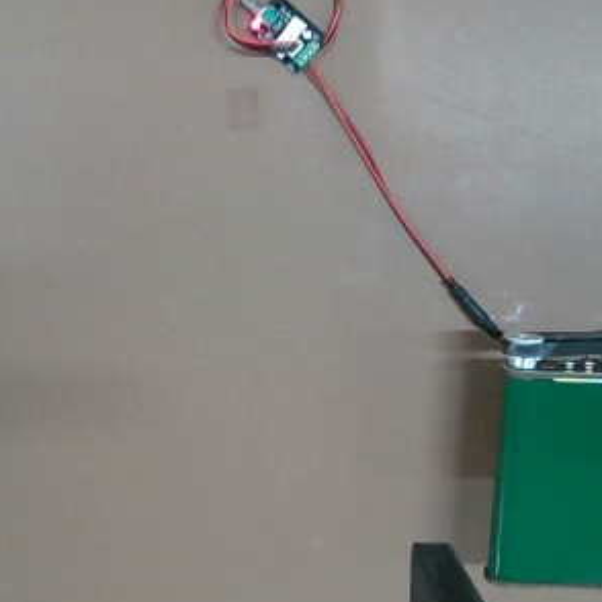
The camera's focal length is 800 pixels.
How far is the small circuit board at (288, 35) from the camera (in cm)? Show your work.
Physical span ≈ 5.8 cm
Opposite edges: (252, 2), (311, 56)
Span in pixels = √((311 - 252)² + (56 - 2)²) = 80 px
Depth = focal length · physical span / span in pixels = 800 · 5.8 / 80 = 58.0 cm
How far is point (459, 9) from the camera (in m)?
0.58
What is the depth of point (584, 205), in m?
0.60
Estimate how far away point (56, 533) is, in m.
0.62
